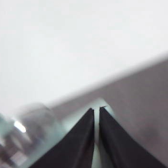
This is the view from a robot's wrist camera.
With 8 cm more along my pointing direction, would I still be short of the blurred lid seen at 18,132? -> yes
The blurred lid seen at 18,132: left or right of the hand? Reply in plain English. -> To grasp the blurred lid seen at 18,132, the jaws have to slide left.
